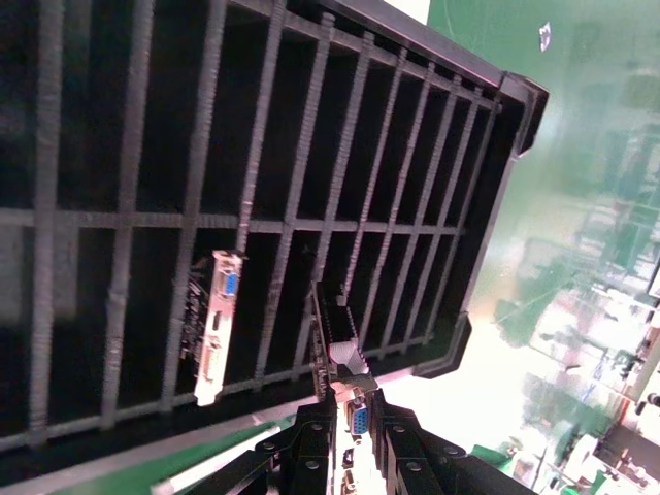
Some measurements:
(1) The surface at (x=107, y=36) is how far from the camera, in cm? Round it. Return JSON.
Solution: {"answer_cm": 26}
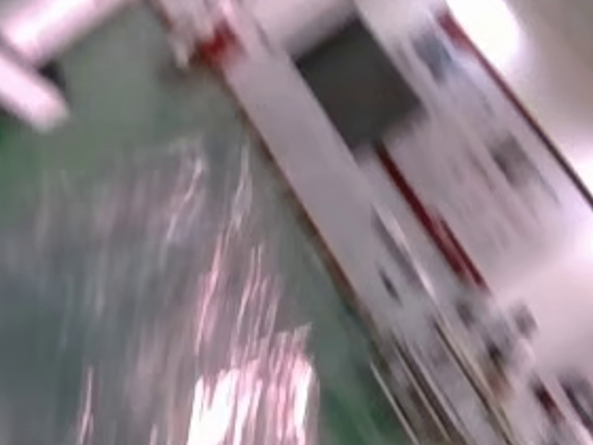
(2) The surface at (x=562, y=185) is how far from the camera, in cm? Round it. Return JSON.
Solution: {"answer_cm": 713}
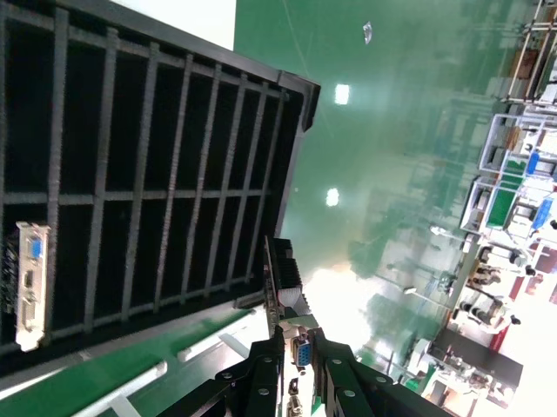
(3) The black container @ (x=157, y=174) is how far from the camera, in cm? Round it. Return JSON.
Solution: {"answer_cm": 38}
